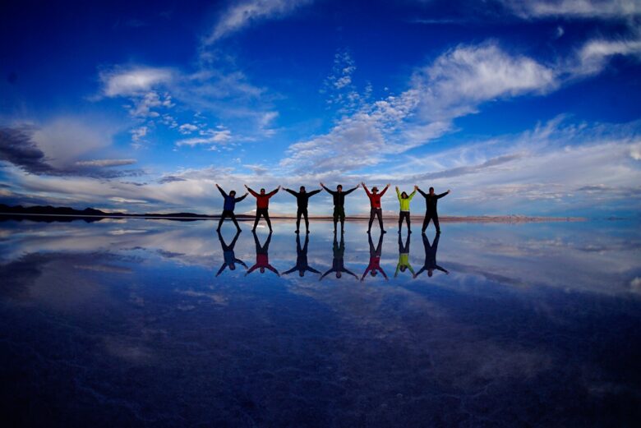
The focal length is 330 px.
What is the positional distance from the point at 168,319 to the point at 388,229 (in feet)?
67.1

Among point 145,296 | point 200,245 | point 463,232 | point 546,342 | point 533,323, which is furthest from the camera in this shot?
point 463,232

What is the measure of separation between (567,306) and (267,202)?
13977mm

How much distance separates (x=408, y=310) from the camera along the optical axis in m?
4.08

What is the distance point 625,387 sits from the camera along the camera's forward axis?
2318 mm

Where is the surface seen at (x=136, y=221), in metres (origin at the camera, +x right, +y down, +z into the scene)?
(-19.17, 0.77, 34.50)

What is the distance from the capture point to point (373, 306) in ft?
14.1

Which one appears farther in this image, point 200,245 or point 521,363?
point 200,245

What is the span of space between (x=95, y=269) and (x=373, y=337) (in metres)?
5.95

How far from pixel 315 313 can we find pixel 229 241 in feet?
31.1

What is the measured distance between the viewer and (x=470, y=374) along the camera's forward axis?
251cm

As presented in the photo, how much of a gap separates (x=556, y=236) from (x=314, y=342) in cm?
1812

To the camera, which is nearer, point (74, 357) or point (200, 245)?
point (74, 357)

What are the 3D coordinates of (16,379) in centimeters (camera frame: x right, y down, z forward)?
(-216, 117, 236)

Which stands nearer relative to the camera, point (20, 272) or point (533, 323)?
point (533, 323)

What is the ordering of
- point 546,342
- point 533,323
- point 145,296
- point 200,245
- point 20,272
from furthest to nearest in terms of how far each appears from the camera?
point 200,245 → point 20,272 → point 145,296 → point 533,323 → point 546,342

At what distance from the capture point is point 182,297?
4.64 m

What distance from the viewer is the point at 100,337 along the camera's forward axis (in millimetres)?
3189

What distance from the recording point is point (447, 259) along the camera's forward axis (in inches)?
329

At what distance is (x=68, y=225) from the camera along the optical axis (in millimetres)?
23516

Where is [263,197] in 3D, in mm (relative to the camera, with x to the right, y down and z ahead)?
(-2873, -827, 16703)

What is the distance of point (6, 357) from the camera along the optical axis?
269 centimetres

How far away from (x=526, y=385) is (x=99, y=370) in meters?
3.16
